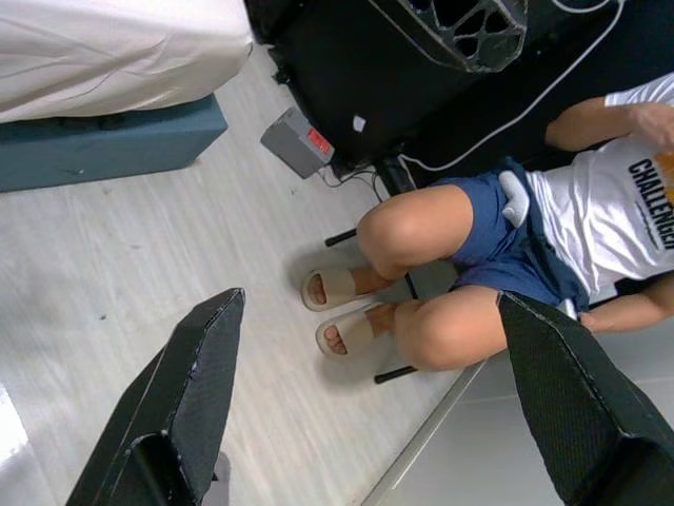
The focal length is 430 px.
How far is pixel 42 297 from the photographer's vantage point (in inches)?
28.33

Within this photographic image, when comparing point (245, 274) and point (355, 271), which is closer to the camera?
point (245, 274)

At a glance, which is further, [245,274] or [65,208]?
[245,274]

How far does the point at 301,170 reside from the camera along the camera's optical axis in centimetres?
121.8

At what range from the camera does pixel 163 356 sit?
81mm

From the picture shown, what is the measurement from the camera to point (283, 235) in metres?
1.131

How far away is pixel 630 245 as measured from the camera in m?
0.825

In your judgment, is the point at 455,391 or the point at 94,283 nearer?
the point at 94,283

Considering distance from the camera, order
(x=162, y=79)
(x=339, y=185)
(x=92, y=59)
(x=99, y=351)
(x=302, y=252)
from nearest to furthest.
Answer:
1. (x=92, y=59)
2. (x=162, y=79)
3. (x=99, y=351)
4. (x=302, y=252)
5. (x=339, y=185)

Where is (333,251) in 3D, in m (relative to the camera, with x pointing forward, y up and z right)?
(1.237, -0.010, -0.009)

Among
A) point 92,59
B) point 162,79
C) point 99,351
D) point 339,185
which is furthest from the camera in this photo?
point 339,185

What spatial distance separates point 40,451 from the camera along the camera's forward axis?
647 millimetres

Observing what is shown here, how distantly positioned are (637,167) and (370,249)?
529 mm

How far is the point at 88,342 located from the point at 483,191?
0.798 metres

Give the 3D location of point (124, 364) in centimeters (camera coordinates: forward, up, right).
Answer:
(76.8, -21.0, -38.3)

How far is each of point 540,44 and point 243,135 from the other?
750 mm

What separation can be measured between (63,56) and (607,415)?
0.598m

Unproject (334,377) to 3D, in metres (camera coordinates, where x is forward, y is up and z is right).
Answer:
(1.075, -0.328, -0.005)

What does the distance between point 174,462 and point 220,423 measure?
21 mm

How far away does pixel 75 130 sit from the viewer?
2.079 ft

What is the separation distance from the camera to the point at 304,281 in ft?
3.613

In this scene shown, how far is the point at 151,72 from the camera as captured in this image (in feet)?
1.926

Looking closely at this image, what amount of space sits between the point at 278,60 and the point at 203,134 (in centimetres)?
59.1
